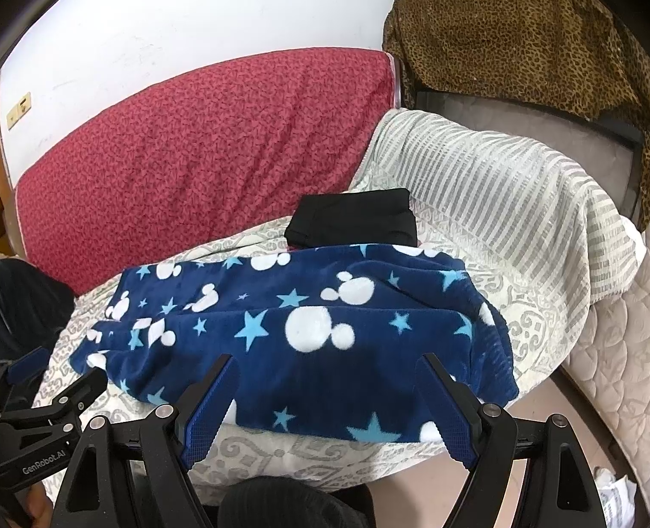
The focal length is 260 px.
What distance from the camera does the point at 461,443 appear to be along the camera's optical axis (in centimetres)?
6.1

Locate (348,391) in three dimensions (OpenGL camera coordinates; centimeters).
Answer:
(2.6, -14.1, -26.9)

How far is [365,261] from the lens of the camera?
486 millimetres

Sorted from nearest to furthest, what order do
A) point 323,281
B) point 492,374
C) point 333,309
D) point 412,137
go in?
point 492,374 → point 333,309 → point 323,281 → point 412,137

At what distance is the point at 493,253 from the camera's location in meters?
0.449

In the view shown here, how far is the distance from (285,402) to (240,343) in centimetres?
11.3

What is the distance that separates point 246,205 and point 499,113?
34.06 inches

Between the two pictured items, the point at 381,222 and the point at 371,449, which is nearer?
the point at 371,449

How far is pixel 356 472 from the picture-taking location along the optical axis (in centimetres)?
25.7

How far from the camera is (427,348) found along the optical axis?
0.290 m

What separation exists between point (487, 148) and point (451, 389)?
568 millimetres

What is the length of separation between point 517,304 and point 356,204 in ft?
1.405

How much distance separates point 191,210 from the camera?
62.3cm

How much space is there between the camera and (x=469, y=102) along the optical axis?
2.400ft

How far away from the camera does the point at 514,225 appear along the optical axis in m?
0.404

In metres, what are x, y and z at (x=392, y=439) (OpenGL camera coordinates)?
(0.072, -0.185, -0.227)

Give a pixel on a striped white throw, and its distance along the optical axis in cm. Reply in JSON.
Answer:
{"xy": [498, 177], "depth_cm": 42.5}

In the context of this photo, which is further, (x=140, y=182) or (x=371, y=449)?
(x=140, y=182)
